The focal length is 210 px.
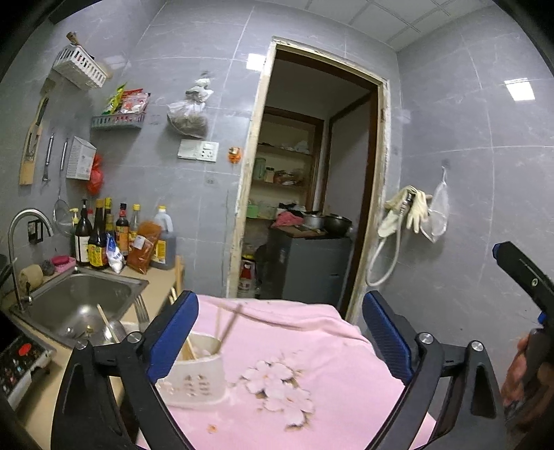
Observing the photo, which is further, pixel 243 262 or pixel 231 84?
pixel 243 262

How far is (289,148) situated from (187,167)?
1.574m

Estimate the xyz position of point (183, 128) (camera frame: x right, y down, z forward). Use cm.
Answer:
(-37.9, -41.9, 71.3)

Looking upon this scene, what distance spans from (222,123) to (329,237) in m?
1.033

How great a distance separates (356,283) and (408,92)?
1.233 m

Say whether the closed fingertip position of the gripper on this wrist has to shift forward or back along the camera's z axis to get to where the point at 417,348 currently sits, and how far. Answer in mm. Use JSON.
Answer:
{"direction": "back", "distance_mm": 69}

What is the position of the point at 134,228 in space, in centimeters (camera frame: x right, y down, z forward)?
(-61.4, -2.1, 75.7)

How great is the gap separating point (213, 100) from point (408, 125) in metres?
1.057

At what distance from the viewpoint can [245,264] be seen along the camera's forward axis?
6.408 feet

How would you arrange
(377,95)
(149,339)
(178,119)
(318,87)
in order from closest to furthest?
(149,339)
(178,119)
(377,95)
(318,87)

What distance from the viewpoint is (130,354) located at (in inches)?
2.14

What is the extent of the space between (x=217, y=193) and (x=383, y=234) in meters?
0.799

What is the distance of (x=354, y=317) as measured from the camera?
1153 mm

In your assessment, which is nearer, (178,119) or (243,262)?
(178,119)

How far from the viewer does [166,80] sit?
0.700 m

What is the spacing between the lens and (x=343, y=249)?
149.5 cm

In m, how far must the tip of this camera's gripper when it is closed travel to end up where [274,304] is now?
0.519

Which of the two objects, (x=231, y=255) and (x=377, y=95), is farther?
(x=377, y=95)

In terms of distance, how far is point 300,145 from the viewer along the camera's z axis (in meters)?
2.175

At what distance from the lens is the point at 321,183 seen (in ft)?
7.067

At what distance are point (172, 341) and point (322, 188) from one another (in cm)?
217.6

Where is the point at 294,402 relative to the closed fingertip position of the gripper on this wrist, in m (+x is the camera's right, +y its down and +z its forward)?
(0.028, 0.258, 0.152)

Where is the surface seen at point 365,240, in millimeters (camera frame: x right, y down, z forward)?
(491, 36, 1124)

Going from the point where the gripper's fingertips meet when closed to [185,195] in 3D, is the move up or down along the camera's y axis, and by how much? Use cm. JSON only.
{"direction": "up", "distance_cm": 19.6}

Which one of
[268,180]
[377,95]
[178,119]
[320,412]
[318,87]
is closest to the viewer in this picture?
[320,412]

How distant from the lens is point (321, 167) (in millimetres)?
2138

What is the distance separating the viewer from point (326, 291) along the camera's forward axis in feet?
4.968
